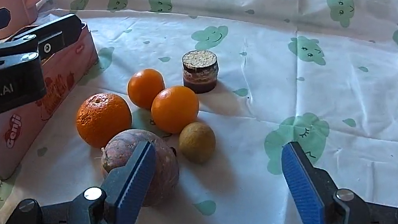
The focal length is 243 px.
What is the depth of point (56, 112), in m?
0.206
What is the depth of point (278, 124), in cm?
19.2
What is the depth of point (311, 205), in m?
0.075
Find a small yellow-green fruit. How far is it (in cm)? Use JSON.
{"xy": [197, 141], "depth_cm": 16.1}
